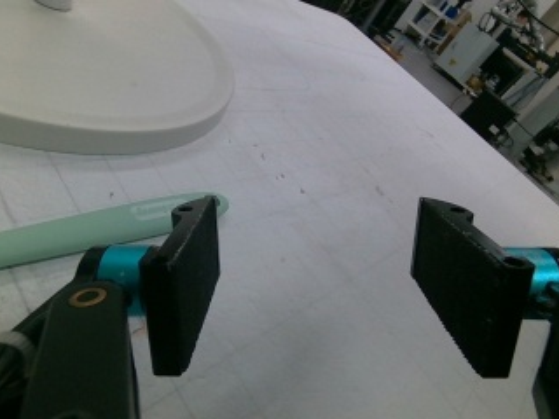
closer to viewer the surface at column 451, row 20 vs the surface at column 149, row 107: The surface at column 149, row 107
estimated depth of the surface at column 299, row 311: 0.154 m
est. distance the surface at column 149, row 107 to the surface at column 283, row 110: 0.117 m
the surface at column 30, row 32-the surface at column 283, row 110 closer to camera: The surface at column 30, row 32
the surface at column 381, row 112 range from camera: 0.389 m
